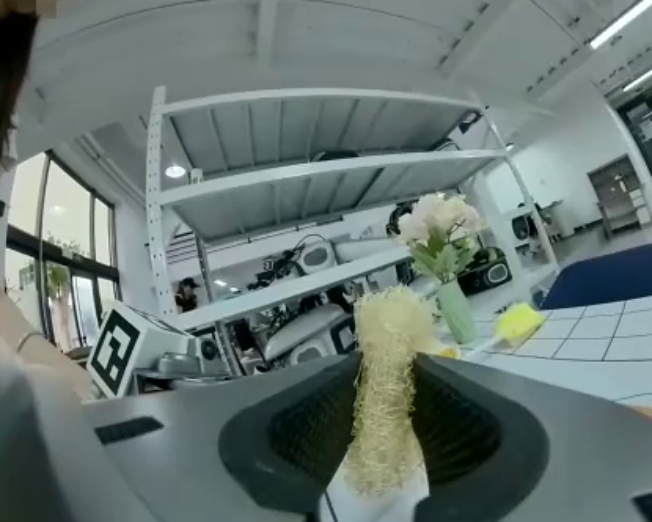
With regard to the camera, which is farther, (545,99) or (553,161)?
(553,161)

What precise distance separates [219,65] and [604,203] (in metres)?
5.663

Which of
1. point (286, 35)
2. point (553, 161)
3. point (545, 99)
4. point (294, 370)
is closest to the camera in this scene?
point (294, 370)

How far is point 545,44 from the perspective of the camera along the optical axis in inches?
55.89

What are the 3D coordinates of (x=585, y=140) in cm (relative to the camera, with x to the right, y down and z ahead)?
(432.2, -204.9, 220.3)

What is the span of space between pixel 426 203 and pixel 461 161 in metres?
1.082

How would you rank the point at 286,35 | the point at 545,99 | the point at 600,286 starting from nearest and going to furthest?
the point at 600,286 < the point at 286,35 < the point at 545,99

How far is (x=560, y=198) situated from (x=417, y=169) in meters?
4.309

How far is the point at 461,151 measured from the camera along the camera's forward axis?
3.611 feet

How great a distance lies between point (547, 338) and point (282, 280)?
0.980m

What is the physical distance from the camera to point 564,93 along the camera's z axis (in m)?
2.178

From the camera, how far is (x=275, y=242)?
5.461 meters

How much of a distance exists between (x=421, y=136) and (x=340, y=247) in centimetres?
120.3

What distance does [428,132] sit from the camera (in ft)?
5.092

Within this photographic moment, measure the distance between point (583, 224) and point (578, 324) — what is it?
16.048ft

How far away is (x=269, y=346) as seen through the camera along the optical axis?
1.070 metres

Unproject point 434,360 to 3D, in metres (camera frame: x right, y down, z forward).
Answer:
(0.043, 0.042, 0.088)

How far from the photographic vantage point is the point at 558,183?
2.933m

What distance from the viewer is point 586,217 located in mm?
2561

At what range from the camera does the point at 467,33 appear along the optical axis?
4.837ft

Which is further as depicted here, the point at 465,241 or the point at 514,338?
the point at 465,241

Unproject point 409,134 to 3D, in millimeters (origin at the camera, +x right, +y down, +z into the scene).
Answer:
(586, -946, 1538)

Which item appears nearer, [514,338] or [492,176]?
[514,338]
